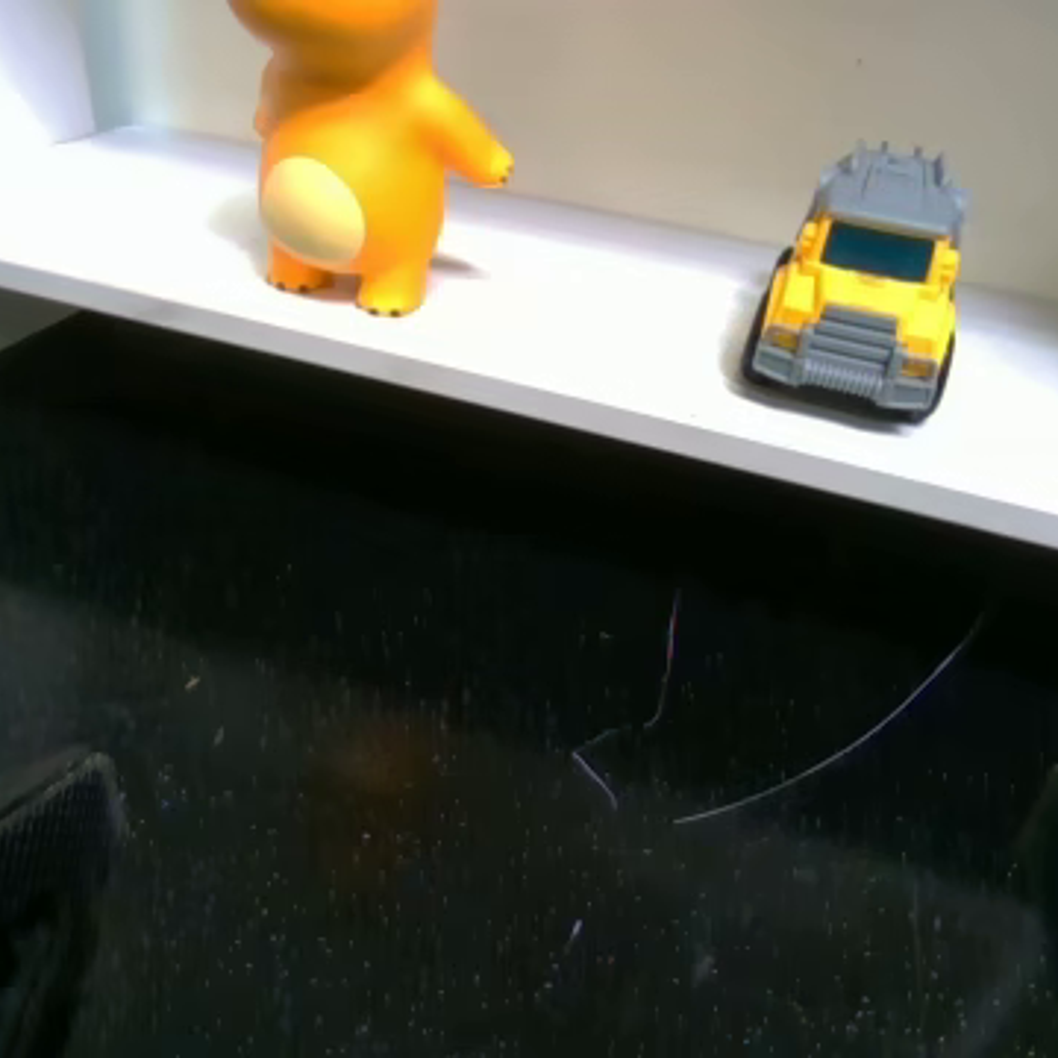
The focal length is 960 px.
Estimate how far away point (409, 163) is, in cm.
31.7
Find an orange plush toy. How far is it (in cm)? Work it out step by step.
Pixel: (365, 127)
Edges: (262, 165), (489, 134)
Span in pixels = √((489 - 262)² + (165 - 134)²) = 229 px
True span ≈ 7.7 cm
Distance = focal length · true span / span in pixels = 960 · 7.7 / 229 = 32.3 cm
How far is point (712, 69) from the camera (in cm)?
41.8
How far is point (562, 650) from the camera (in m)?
0.341
